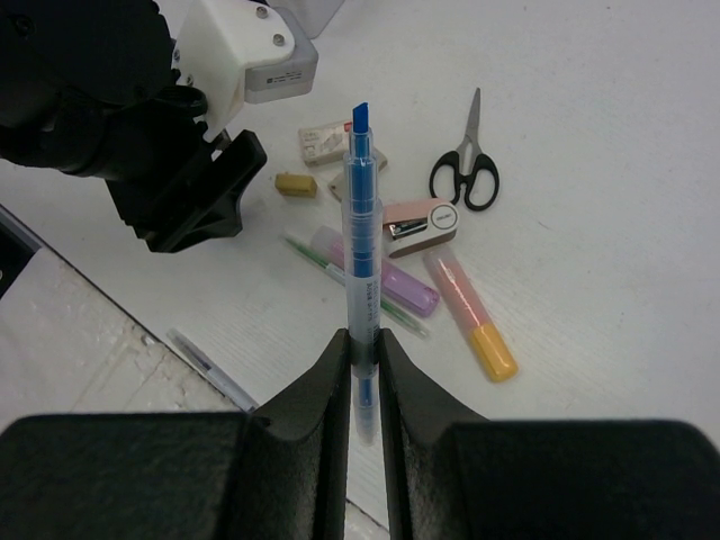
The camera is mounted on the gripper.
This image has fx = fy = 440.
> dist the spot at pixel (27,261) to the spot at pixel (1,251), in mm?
~25 millimetres
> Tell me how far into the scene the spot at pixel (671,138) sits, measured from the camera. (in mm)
~371 millimetres
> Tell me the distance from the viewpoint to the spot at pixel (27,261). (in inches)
~16.2 inches
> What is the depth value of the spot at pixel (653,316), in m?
~0.346 metres
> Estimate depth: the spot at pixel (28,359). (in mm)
~395 millimetres
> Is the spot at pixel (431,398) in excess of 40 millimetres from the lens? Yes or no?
yes
